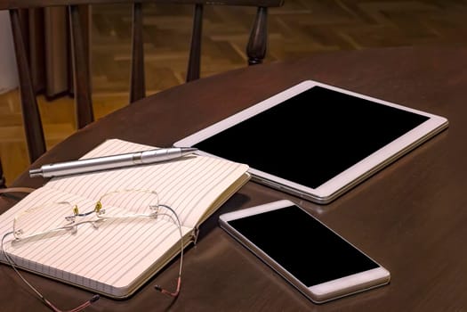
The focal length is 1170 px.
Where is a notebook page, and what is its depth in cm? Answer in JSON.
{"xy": [159, 178], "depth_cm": 97.6}
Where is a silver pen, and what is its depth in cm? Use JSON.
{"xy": [111, 161], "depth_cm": 99.2}
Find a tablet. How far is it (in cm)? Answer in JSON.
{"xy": [316, 139], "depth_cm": 107.1}
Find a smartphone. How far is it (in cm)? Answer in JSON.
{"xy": [304, 250], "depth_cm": 89.7}
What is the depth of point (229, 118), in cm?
111.1
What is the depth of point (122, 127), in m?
1.095
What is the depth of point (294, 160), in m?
1.031
